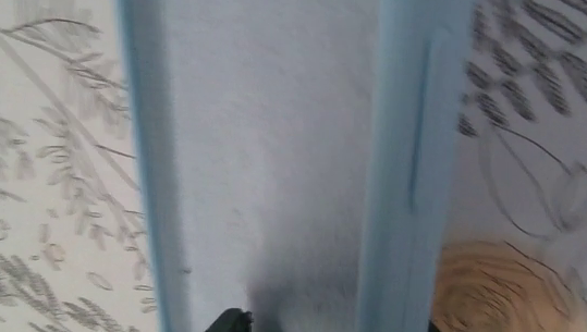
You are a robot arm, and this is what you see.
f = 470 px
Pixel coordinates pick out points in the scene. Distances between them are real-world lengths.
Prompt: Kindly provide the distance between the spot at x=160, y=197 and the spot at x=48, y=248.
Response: approximately 50 mm

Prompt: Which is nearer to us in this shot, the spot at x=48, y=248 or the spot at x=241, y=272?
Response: the spot at x=241, y=272

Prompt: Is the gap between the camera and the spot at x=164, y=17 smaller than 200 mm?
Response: yes

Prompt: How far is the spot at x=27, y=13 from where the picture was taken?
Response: approximately 114 mm

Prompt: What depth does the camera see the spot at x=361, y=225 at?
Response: approximately 101 mm

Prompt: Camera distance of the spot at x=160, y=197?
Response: approximately 120 mm

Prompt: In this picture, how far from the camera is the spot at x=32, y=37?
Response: approximately 116 mm

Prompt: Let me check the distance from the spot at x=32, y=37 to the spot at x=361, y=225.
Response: approximately 92 mm

